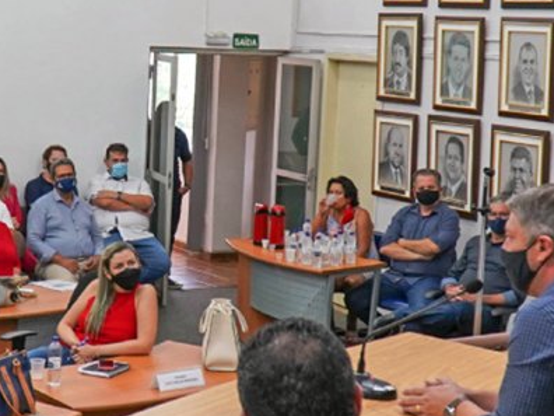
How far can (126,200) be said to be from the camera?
10.3m

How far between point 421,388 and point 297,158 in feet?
27.5

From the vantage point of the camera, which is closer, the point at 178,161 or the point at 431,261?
the point at 431,261

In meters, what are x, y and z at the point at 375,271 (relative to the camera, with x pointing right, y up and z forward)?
(0.67, -0.43, 8.89)

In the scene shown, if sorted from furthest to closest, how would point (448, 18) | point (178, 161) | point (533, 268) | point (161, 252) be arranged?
point (178, 161) → point (448, 18) → point (161, 252) → point (533, 268)

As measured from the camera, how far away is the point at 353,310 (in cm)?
907

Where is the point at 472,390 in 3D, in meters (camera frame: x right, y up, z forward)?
(0.53, -0.50, 3.60)

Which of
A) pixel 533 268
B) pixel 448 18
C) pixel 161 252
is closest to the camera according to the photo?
pixel 533 268

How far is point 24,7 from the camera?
10565 millimetres

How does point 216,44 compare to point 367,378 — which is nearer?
point 367,378

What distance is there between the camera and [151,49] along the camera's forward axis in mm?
11265

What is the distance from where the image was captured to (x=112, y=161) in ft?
34.7

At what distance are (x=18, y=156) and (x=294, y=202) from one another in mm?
2648

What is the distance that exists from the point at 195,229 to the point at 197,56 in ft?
5.86

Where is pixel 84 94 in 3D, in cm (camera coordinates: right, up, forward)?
(-164, 97, 1097)

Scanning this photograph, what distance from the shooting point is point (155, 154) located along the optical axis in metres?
11.3

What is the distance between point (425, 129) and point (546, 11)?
1.49 metres

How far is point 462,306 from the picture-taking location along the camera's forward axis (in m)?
8.47

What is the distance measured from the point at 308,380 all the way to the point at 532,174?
7492mm

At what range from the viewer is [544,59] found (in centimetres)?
921

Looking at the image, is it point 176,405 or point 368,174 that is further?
point 368,174

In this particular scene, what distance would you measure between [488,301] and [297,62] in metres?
4.09

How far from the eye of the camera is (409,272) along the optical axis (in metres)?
9.14
